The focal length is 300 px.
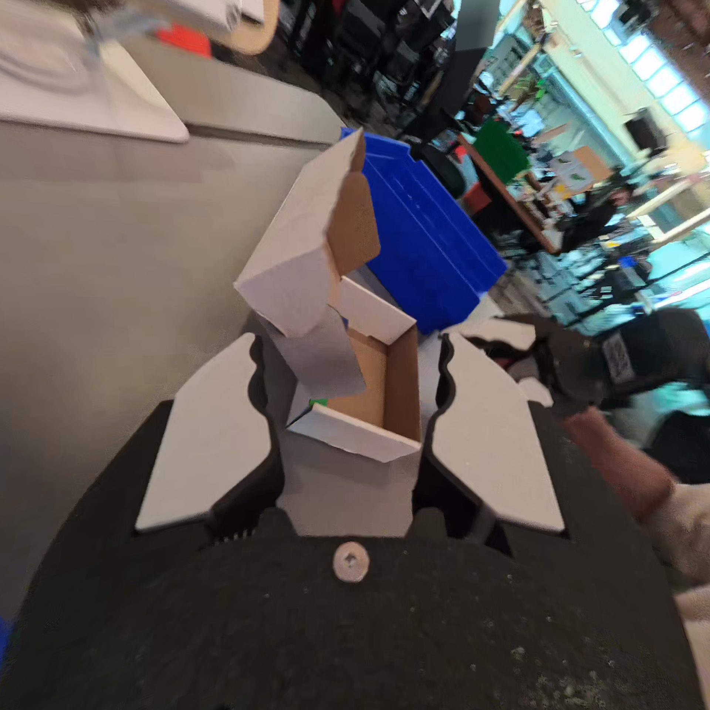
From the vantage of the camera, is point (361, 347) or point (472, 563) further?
point (361, 347)

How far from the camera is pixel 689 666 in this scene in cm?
4.2

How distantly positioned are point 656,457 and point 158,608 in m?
2.24

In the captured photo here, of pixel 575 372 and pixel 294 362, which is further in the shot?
pixel 575 372

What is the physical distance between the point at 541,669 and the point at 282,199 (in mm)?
462

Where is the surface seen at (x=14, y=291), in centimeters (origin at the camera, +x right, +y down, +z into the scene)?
(-21.6, -4.0, 18.9)

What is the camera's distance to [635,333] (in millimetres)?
234

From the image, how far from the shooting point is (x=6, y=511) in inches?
5.77

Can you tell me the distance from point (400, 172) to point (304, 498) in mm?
559

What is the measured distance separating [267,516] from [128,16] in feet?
1.51

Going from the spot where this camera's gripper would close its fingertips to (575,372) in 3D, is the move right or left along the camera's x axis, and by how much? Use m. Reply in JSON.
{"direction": "right", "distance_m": 0.202}

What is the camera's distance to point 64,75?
28.0 centimetres

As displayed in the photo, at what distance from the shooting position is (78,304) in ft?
0.68

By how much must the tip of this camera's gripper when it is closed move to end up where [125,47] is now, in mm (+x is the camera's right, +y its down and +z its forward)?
(-279, -366, 222)

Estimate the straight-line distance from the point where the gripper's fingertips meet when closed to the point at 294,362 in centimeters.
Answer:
3.8

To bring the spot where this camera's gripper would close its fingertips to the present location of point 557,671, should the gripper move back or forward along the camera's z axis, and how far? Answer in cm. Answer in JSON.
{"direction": "back", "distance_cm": 10.4}

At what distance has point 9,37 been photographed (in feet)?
0.86

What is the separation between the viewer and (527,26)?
4.65 meters

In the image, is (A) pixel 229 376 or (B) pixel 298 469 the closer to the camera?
(A) pixel 229 376

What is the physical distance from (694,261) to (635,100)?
351.1cm

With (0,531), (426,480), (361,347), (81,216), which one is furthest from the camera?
(361,347)

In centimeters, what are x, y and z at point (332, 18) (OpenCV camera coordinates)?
(-15.9, -243.8, 215.7)

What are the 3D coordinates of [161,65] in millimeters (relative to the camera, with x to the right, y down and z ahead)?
(-254, -379, 390)

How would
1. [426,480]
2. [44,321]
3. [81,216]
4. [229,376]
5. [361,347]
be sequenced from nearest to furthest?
1. [426,480]
2. [229,376]
3. [44,321]
4. [81,216]
5. [361,347]

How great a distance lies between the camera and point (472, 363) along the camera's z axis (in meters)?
0.10

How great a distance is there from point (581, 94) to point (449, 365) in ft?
23.09

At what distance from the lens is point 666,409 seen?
11.553 ft
